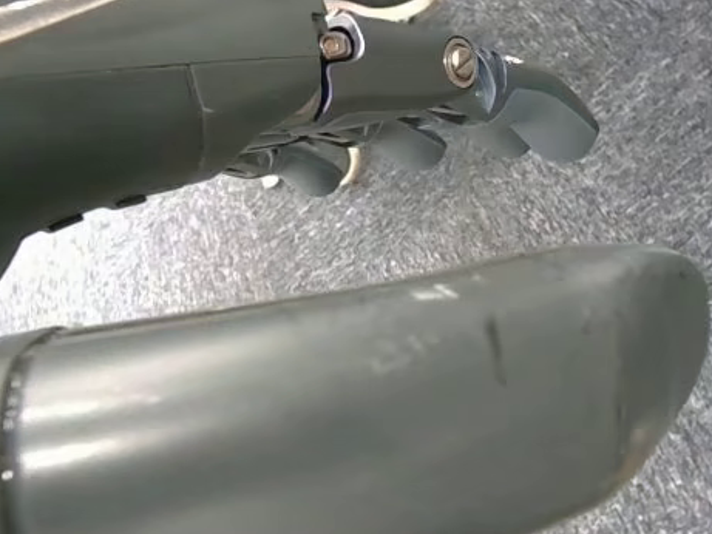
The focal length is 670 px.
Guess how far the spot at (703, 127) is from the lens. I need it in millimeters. 606 millimeters
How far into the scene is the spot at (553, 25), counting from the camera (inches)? 30.2 inches
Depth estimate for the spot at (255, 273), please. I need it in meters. 0.930 meters
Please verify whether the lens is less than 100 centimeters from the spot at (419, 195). yes
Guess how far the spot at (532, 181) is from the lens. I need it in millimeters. 702 millimeters
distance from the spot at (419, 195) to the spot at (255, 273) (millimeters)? 269 millimeters
